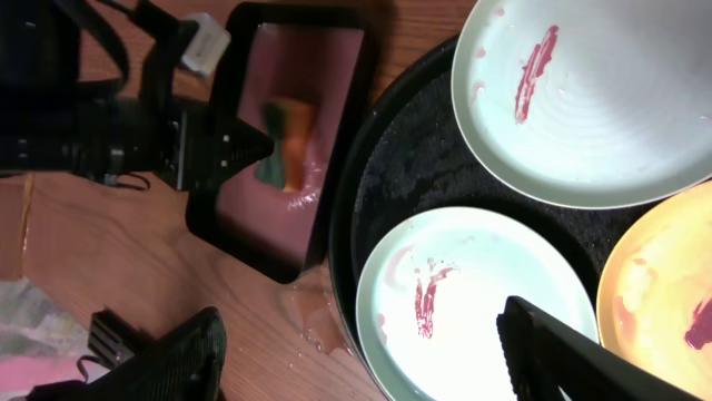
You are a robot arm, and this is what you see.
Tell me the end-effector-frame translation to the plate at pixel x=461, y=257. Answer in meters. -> right 0.09 meters, down 0.10 meters and forward 0.18 meters
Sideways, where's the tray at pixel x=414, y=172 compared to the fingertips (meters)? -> right 0.05 meters
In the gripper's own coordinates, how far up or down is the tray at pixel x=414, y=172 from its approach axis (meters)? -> down 0.04 meters
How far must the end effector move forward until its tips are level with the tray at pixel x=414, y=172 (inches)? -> roughly 9 inches
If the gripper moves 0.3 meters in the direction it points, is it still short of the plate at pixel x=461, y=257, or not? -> no
